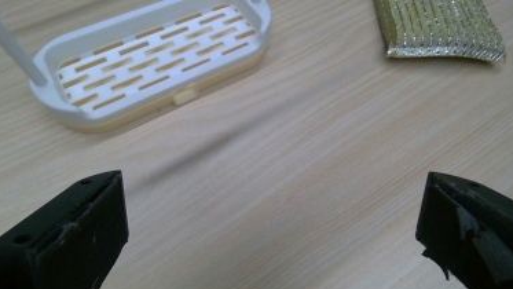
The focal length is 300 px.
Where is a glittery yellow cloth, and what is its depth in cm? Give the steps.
Location: (432, 28)
Endpoints: (383, 30), (497, 30)
Span in pixels = 497 − 383 = 114 px
Physical span ≈ 9.0 cm
Distance from the camera = focal length × physical span ÷ span in pixels = 300 × 9.0 ÷ 114 = 23.7 cm
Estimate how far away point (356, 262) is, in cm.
17.4
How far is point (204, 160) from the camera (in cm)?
19.5
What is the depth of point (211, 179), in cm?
19.0
